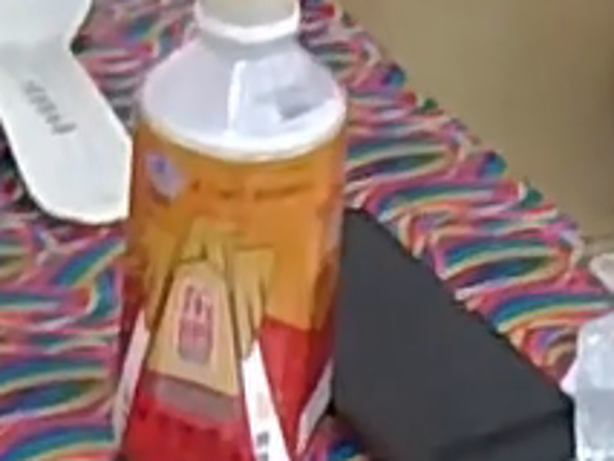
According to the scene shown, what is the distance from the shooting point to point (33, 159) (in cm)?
69.9

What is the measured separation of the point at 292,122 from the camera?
0.49 metres

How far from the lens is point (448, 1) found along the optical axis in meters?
2.57

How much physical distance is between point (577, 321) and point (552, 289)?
0.069 ft

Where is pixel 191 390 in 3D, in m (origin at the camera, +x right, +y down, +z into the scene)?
(-0.038, 0.052, 0.538)

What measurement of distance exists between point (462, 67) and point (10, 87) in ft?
5.58

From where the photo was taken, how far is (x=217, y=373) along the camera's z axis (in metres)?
0.53

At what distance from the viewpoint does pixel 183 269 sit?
509mm

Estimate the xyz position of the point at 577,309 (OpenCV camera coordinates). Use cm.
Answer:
(10.6, 3.1, 66.6)

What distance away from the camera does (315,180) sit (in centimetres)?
50.2

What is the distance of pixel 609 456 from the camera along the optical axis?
0.57 meters

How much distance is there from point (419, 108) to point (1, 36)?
0.20 meters

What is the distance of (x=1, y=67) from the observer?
760 millimetres

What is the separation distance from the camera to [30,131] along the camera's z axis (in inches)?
28.06

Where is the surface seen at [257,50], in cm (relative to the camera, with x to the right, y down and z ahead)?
(-1.5, -5.4, 49.1)
